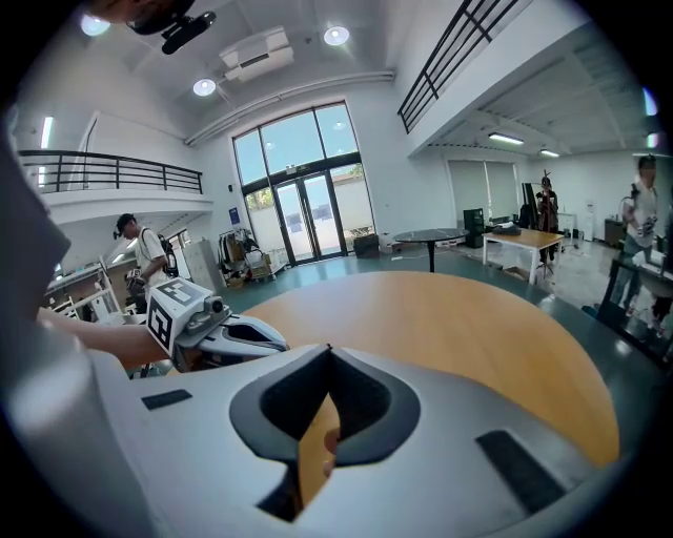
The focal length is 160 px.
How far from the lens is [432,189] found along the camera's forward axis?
11.188 ft

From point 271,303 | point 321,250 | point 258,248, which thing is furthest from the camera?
point 321,250

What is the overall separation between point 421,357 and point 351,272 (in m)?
2.770

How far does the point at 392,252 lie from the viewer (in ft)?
11.933

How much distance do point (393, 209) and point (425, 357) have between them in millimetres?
4016

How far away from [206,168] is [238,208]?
1.763 m

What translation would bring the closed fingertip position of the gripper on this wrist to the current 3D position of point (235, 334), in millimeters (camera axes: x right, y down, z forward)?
(-127, 36, 81)

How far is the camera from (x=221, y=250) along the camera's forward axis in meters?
3.675

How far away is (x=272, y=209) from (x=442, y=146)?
191.74 inches

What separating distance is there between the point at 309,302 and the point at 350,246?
378.0 cm

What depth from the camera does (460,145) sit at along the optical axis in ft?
9.615

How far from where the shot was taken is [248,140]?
3.442m

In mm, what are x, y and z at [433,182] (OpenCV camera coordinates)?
(2565, -2237, 3354)

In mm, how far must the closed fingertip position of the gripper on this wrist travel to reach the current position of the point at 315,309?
407

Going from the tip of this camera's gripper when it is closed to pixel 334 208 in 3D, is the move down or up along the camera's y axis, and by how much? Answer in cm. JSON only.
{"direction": "up", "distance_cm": 164.2}

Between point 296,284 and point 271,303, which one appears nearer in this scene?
point 271,303

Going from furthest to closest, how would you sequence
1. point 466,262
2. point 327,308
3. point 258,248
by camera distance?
1. point 258,248
2. point 466,262
3. point 327,308

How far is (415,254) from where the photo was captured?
3134 millimetres

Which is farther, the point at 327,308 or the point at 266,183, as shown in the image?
the point at 266,183

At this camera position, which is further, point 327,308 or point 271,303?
point 271,303

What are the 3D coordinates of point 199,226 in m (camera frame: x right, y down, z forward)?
(-4.138, -1.337, 3.943)

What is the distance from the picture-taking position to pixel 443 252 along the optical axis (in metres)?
3.071

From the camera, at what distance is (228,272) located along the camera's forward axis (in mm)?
3980

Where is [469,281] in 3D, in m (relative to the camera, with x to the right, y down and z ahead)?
(0.416, 0.035, 0.396)

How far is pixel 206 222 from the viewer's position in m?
3.905

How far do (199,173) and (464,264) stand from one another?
22.706 feet

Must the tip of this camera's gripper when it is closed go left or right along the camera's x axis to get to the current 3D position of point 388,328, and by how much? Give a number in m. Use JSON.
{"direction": "right", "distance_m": 0.133}
